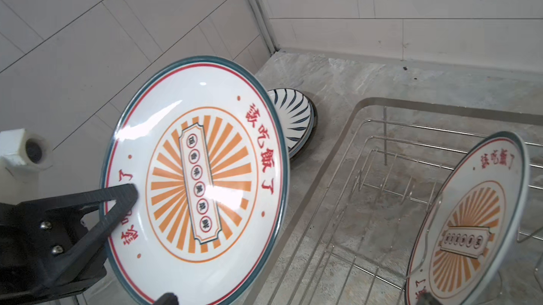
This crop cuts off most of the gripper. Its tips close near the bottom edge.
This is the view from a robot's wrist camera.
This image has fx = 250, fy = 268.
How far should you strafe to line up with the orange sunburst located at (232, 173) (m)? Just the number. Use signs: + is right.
-0.046
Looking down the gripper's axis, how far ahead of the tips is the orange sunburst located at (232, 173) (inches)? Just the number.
4.0
